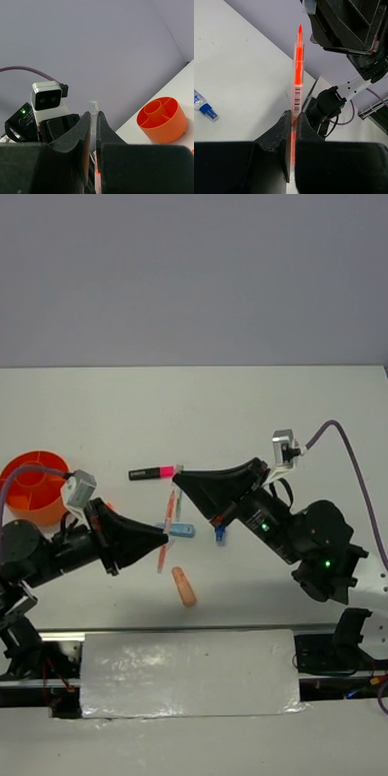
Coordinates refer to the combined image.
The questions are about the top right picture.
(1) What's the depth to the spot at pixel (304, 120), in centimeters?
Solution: Around 11.7 centimeters.
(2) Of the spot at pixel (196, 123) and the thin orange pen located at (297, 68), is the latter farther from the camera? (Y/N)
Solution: N
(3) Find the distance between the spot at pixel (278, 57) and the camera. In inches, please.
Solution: Close to 28.0 inches.
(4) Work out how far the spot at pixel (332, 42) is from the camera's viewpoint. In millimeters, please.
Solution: Close to 159 millimeters.
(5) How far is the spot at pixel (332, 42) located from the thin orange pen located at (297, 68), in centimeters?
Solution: Somewhere around 6.1 centimeters.
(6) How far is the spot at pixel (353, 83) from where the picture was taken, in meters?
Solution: Roughly 0.472 meters.
